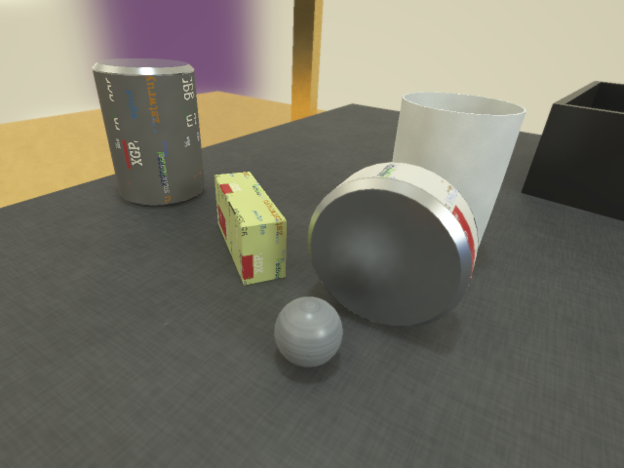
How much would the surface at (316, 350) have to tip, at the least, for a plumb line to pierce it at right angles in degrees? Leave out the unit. 78
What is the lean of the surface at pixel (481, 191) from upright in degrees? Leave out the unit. 1
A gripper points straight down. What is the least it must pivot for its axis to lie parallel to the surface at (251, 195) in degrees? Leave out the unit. 90
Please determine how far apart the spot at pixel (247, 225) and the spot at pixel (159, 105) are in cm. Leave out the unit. 13.6
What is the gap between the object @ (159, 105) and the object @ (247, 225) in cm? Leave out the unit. 4.9
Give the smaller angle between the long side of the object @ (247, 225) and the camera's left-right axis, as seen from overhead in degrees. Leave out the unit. 67
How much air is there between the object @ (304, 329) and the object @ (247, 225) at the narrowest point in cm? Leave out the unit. 4.8
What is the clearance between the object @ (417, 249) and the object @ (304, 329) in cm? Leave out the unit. 2.0
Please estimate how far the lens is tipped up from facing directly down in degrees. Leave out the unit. 60
